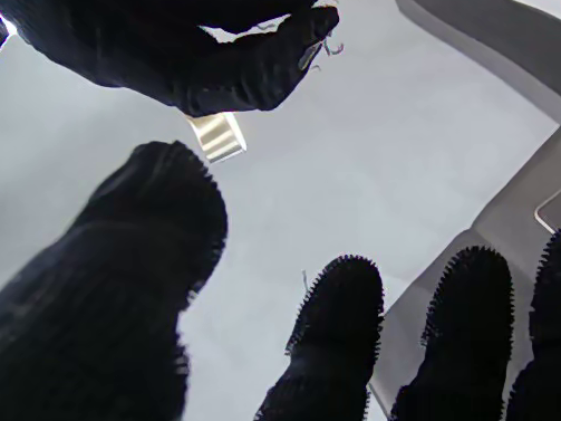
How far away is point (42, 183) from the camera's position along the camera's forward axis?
104.4 cm

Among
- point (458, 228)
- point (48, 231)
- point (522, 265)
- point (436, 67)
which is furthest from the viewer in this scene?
point (48, 231)

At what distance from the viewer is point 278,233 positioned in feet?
2.297

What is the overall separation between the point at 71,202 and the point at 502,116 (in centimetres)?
66.4

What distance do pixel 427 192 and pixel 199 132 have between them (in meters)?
0.399

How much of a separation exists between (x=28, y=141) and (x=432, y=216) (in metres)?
0.751

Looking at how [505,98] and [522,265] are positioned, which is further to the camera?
[505,98]

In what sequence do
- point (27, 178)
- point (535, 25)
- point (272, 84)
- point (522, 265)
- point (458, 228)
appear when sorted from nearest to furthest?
point (272, 84) < point (522, 265) < point (458, 228) < point (535, 25) < point (27, 178)

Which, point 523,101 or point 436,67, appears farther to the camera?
point 436,67

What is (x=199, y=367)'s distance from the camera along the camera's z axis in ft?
2.252

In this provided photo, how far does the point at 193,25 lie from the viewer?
0.815 feet

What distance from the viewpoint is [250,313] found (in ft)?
2.215

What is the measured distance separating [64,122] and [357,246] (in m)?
0.625

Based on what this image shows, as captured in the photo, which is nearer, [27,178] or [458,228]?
[458,228]

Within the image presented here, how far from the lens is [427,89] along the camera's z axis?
0.661 meters

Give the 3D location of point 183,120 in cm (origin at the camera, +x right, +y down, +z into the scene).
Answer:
(-13.4, -13.1, 91.6)

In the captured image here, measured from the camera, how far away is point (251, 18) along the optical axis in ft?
0.826

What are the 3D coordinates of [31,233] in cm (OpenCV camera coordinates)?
(-36.9, 3.5, 100.1)

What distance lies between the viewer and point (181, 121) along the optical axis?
3.012ft

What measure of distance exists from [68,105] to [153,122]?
7.01 inches

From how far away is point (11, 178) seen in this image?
3.578ft

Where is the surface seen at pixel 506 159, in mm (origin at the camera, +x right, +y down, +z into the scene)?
(217, -49, 558)

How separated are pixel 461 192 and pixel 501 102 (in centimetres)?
10.7
